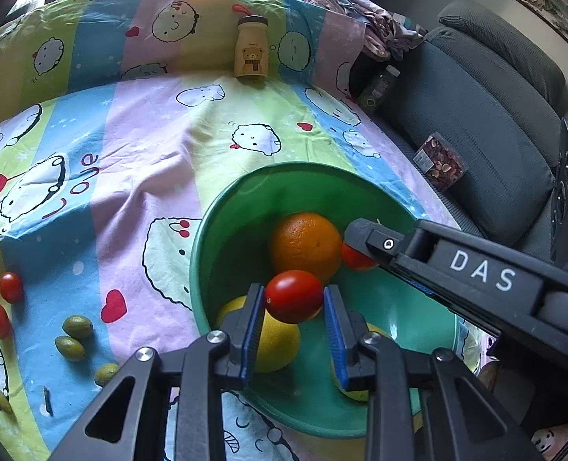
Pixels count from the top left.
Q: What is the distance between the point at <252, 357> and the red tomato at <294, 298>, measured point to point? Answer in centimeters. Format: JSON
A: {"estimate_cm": 3.9}
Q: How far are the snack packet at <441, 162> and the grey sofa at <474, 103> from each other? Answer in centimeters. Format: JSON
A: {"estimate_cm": 26.1}
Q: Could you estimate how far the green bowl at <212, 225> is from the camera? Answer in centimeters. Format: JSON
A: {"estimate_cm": 13.7}
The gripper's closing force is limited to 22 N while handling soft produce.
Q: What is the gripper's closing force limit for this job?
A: 22 N
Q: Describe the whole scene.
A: A black gripper holds a small red tomato-like item above a green bowl containing orange and yellow fruit. The bowl rests on a colourful striped sheet with cartoon prints, with small green and red items scattered to the left. A dark grey sofa and a yellow bottle with a bear on it are in the background.
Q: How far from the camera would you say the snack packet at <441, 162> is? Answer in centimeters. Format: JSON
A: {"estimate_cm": 46.7}
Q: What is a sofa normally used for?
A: It is normally used for sitting or lounging on.
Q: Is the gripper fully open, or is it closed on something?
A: The gripper is closed on a small red item held between its fingertips.
